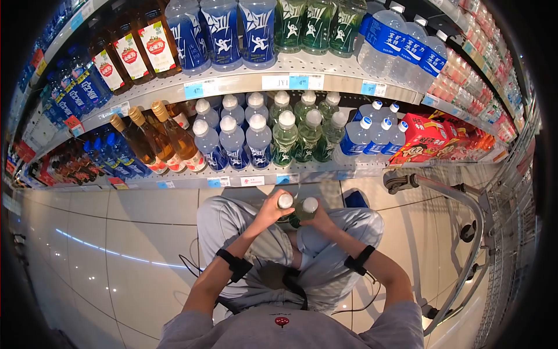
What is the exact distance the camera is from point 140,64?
0.271 metres

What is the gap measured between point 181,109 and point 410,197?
114.8cm

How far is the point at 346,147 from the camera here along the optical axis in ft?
1.728

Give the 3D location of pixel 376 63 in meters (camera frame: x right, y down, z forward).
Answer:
(0.248, -0.271, 0.319)

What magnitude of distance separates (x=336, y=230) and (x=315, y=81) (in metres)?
0.373

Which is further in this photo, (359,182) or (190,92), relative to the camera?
(359,182)

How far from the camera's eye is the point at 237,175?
60.7 cm

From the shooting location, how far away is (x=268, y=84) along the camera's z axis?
0.354m

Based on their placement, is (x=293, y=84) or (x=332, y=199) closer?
(x=293, y=84)

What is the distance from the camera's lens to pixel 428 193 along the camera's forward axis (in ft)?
2.523

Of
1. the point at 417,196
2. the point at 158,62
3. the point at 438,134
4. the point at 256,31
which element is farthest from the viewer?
the point at 417,196

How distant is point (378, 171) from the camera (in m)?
0.662

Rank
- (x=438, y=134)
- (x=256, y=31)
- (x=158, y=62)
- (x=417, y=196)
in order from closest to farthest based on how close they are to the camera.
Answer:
1. (x=256, y=31)
2. (x=158, y=62)
3. (x=438, y=134)
4. (x=417, y=196)

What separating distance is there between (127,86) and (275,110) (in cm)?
43.5

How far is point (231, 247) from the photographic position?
39.3cm

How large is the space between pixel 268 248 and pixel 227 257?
0.548ft

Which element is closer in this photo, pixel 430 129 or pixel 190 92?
pixel 190 92

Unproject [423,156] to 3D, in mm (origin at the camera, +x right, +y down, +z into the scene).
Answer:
(682, -85, 601)

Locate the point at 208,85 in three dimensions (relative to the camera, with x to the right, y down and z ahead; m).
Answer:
(-0.143, -0.194, 0.335)

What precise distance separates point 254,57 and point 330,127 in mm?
269

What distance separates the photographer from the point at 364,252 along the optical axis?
362mm

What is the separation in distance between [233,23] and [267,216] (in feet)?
1.461

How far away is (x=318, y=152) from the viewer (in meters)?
0.566
